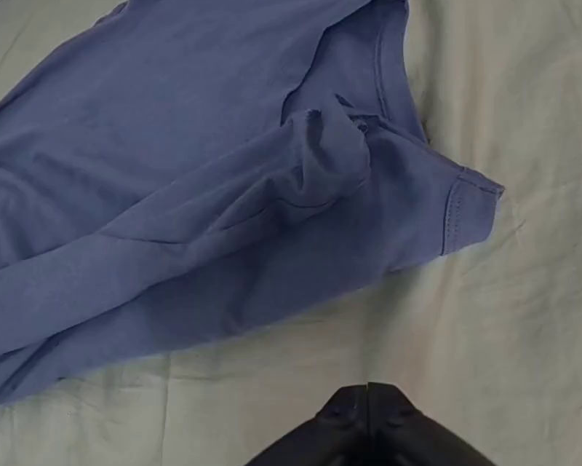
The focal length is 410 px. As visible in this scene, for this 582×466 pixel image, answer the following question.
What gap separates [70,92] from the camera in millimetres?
338

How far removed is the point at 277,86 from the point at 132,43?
179 millimetres

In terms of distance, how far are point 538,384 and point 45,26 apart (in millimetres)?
683

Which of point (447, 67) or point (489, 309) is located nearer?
point (489, 309)

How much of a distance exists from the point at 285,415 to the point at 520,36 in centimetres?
22.6

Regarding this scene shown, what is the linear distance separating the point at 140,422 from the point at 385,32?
0.839 ft

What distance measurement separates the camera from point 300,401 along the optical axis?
0.556 ft

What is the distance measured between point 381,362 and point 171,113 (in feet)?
0.679

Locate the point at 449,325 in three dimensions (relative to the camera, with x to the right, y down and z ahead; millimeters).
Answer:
(63, 38, 155)

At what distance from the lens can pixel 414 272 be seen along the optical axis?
0.168 metres

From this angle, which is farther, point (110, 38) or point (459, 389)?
point (110, 38)

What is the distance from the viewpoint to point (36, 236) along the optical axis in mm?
290

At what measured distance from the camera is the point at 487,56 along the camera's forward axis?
0.615 ft

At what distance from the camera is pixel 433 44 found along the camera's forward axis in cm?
20.3

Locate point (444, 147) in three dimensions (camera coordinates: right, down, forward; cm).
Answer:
(7.1, -4.0, 18.0)

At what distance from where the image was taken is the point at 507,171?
0.541 ft

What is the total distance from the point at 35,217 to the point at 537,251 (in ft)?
1.120

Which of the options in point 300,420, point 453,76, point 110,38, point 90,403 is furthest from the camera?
point 110,38

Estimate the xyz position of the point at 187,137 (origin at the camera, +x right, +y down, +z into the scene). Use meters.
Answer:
(-0.066, -0.058, 0.251)

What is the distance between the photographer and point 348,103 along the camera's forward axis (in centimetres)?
20.9

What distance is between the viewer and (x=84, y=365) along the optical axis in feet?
0.746

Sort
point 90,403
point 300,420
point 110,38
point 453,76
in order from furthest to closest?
1. point 110,38
2. point 90,403
3. point 453,76
4. point 300,420

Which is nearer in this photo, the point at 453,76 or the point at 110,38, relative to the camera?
the point at 453,76
